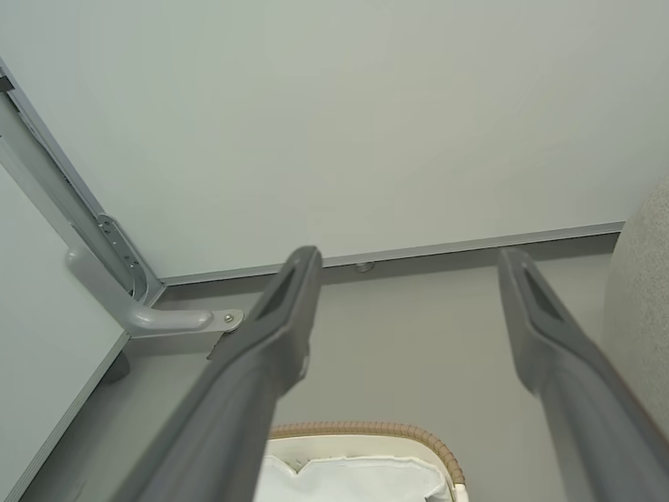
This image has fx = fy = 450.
**Pick the farther one: the spot at (605, 394) or the spot at (71, 73).**
the spot at (71, 73)

**Find the depth of the spot at (101, 94). In millimeters, please.**
697 millimetres

**does the spot at (482, 306) exceed 1000 millimetres in distance from the camera
(Y/N)**
N

**What's the range from the camera to the spot at (632, 281) in millimeters?**
340 millimetres

**Work out which of the spot at (324, 56) and the spot at (557, 14) is closer to the camera.**
the spot at (557, 14)

